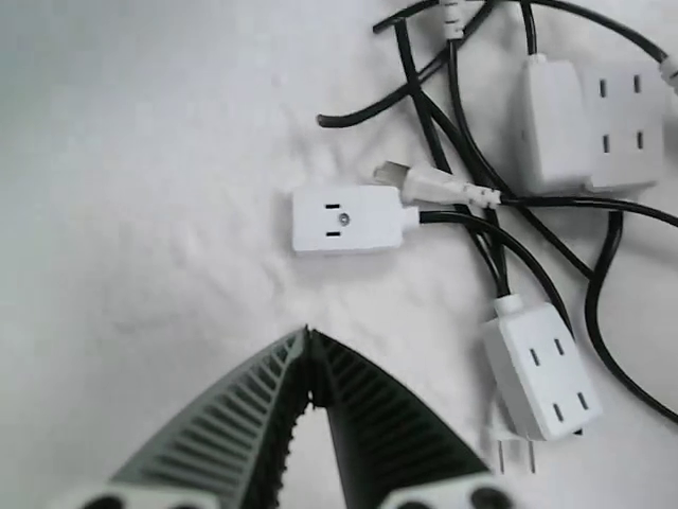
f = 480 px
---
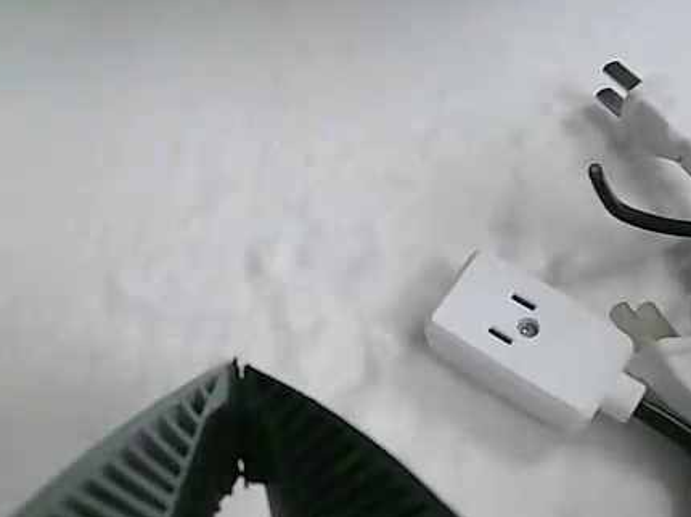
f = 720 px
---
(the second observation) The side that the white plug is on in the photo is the right.
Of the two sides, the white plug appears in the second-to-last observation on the right.
